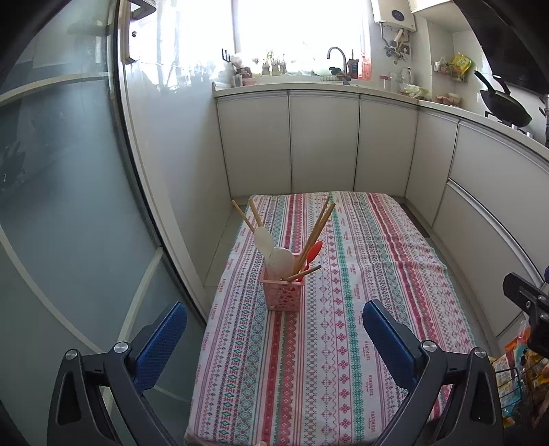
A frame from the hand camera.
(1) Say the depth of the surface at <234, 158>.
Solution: 46.9 inches.
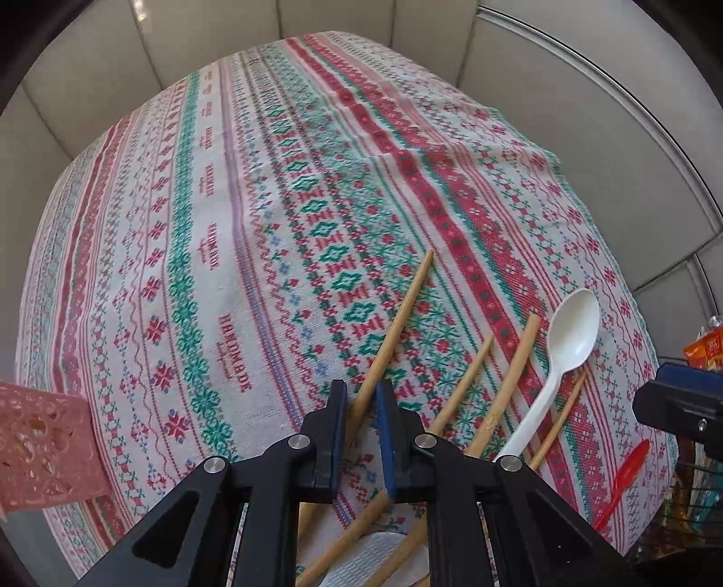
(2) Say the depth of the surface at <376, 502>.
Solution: 4.4 inches.
